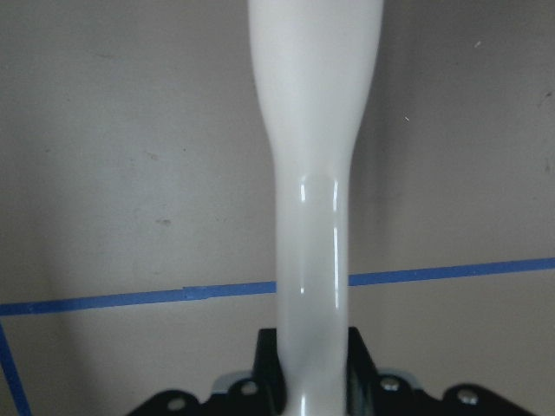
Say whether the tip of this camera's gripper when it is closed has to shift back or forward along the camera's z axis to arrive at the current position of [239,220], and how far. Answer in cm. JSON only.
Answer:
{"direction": "forward", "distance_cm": 11.5}

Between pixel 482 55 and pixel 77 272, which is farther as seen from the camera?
pixel 77 272

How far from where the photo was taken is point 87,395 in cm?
31.4

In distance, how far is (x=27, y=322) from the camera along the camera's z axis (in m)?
0.29

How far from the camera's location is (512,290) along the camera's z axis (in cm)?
31.6

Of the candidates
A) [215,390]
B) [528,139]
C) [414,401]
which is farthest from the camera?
[215,390]

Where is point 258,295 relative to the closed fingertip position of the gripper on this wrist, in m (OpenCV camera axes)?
(-0.028, 0.007, 0.137)

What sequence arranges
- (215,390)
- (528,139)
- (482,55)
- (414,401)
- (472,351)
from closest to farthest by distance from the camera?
(414,401) → (482,55) → (528,139) → (215,390) → (472,351)

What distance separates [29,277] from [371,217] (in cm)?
24.1

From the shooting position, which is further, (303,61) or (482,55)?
(482,55)

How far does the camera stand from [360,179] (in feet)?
0.89

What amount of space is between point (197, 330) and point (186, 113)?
6.34 inches

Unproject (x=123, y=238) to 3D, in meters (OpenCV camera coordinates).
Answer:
(-0.108, 0.023, 0.272)

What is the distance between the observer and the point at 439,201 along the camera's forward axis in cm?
28.3

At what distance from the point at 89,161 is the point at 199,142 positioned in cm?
7.0

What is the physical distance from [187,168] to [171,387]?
181 millimetres

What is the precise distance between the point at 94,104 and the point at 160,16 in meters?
0.07

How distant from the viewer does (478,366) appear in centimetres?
33.9

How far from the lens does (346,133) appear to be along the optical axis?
0.13 metres

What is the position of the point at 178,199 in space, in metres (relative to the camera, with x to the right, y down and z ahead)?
(-0.069, -0.004, 0.265)

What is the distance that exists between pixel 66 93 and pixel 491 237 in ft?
0.99

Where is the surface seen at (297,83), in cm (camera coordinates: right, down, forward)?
(0.4, -3.7, 12.1)

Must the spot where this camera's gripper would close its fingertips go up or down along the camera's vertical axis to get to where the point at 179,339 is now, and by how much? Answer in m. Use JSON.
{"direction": "down", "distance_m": 0.041}

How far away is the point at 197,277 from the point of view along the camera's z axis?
0.940 ft

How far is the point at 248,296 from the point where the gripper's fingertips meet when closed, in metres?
0.14

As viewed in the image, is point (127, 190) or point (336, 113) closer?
point (336, 113)

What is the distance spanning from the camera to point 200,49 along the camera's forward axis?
235mm
